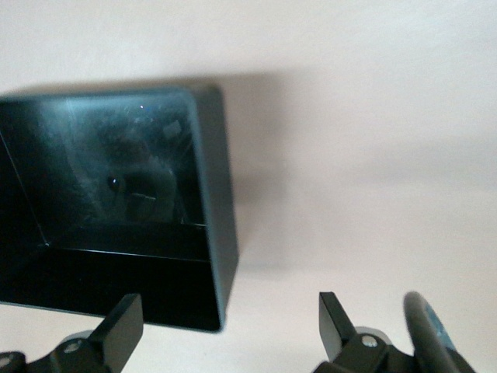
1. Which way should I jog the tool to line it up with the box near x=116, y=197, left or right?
left
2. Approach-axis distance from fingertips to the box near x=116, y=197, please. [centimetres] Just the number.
21.4
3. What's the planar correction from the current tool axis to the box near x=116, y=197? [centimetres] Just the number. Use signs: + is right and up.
(-15.3, 2.3)
